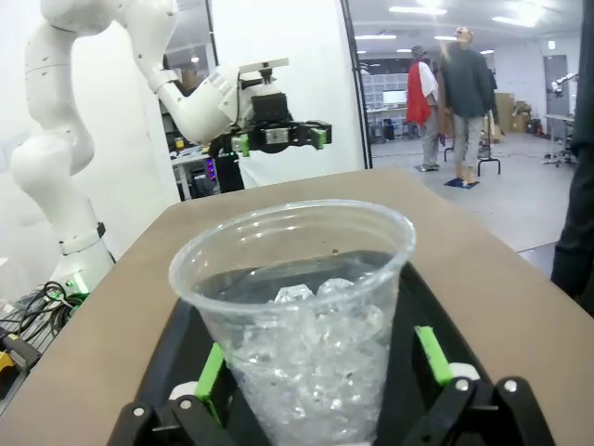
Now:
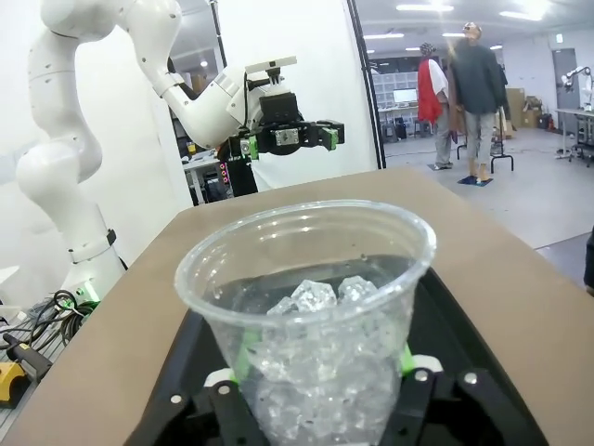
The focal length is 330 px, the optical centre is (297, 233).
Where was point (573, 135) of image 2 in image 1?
[561, 140]
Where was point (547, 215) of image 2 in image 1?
[532, 219]
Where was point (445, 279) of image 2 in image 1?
[427, 278]
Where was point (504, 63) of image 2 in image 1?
[495, 68]
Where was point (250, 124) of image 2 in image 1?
[241, 122]
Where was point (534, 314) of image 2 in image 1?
[510, 310]
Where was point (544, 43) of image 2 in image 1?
[536, 49]
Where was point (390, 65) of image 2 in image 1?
[381, 66]
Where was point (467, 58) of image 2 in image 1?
[458, 61]
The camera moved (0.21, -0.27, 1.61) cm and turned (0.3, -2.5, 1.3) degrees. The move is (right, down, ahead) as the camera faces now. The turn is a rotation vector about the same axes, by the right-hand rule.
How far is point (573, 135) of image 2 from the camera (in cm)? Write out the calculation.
Same point in image 1: (561, 140)
Lens distortion: too large to triangulate
Depth: about 419.6 cm
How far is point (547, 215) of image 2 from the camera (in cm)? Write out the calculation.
Same point in image 1: (532, 219)
Lens distortion: too large to triangulate
Depth: about 229.0 cm
